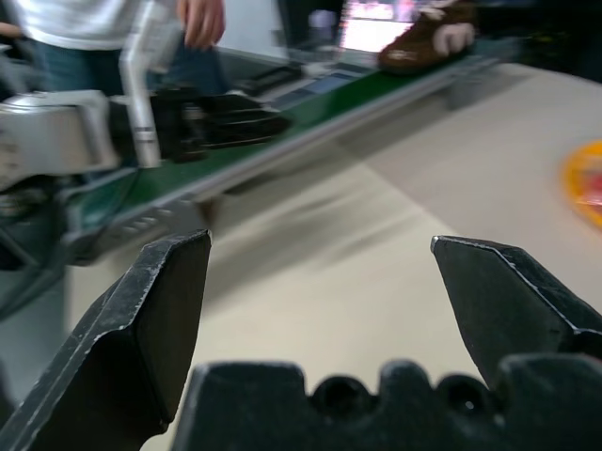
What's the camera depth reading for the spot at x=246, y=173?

40.4 centimeters

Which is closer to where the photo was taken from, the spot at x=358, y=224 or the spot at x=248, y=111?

The spot at x=248, y=111

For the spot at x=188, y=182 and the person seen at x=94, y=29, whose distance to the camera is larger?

The person seen at x=94, y=29

